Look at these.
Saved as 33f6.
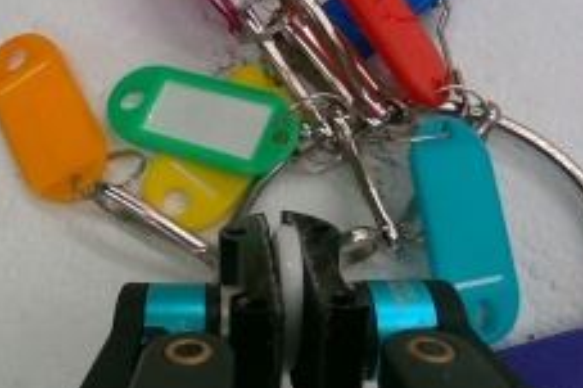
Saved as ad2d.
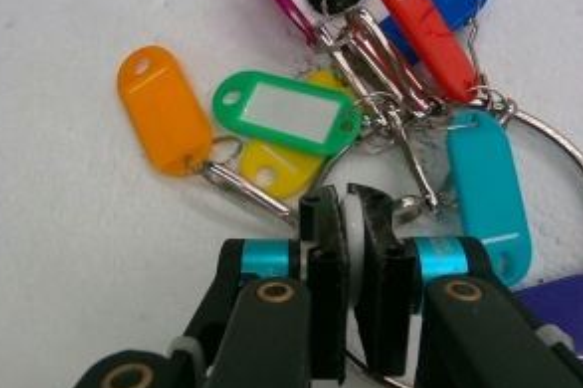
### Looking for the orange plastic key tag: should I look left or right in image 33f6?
left

